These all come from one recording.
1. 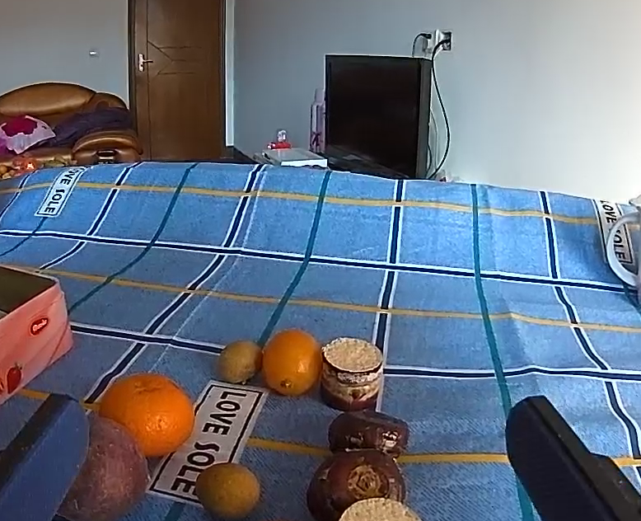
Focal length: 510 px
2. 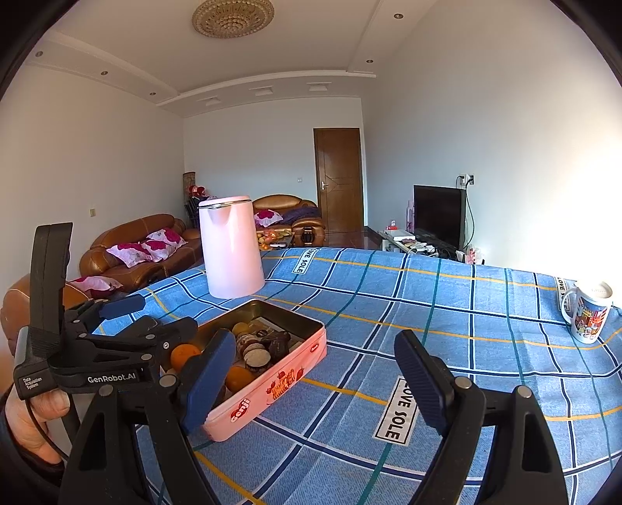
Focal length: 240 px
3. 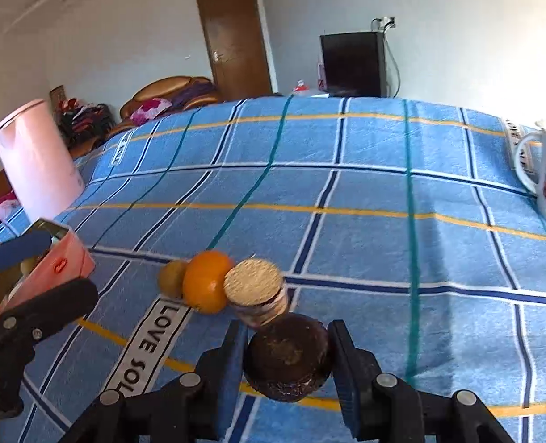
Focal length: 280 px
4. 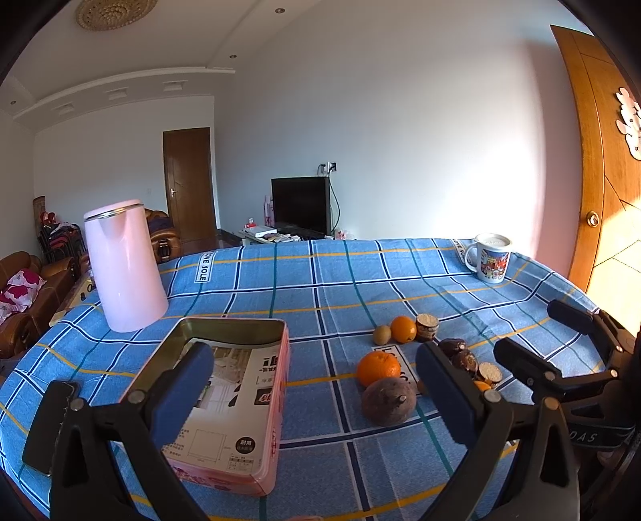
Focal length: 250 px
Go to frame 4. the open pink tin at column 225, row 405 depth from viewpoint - 0.22 m
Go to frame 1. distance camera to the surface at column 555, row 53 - 1.26 m
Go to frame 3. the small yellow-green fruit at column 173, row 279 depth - 0.17 m
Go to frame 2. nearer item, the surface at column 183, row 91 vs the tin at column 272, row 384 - The tin at column 272, row 384
